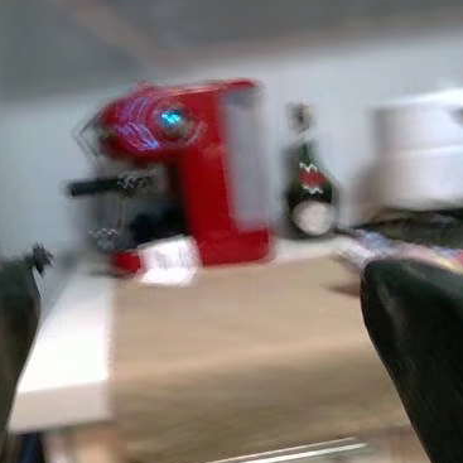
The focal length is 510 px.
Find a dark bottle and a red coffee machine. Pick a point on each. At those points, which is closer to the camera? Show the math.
Dark bottle: pixel (310, 196), depth ≈ 86.6 cm
Red coffee machine: pixel (175, 149), depth ≈ 75.2 cm
Comparison: 75.2 < 86.6
Closer: red coffee machine
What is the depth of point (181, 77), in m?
0.938
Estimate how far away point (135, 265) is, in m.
0.753
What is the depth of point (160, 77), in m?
0.936
